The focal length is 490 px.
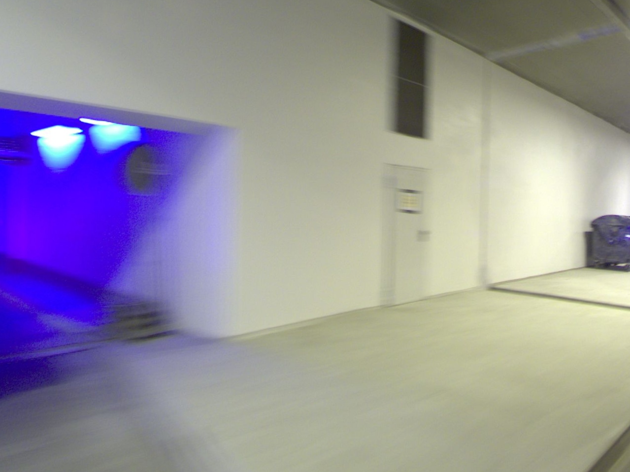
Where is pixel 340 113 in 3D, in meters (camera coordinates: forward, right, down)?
(6.43, 0.33, -1.56)

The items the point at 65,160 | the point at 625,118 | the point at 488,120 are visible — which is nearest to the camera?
the point at 65,160

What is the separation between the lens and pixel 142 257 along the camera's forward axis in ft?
21.6

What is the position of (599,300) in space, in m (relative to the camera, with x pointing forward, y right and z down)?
(8.40, 4.72, 1.02)

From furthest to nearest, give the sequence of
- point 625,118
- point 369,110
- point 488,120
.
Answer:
point 625,118 → point 488,120 → point 369,110

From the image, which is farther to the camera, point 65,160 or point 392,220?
point 65,160

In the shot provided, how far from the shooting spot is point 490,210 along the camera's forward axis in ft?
31.4

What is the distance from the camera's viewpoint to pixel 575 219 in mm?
13151

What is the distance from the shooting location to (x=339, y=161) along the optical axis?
21.3ft

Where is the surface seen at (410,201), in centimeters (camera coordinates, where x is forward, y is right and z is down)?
(760, 147, -53)

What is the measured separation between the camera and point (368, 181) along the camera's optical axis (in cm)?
694

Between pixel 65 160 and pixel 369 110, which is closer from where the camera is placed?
pixel 369 110

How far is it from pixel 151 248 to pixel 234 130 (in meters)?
2.15

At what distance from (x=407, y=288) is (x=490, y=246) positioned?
2870 mm

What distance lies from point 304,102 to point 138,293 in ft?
11.0

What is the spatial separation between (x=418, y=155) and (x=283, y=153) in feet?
9.25

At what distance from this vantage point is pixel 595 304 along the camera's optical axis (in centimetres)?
771

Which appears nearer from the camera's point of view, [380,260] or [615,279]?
[380,260]

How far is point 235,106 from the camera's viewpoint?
5251mm

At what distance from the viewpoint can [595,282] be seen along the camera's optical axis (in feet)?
33.5

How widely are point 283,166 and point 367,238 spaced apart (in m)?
1.82

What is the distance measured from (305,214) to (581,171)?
1038cm

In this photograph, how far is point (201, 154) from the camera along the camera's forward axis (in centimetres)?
560
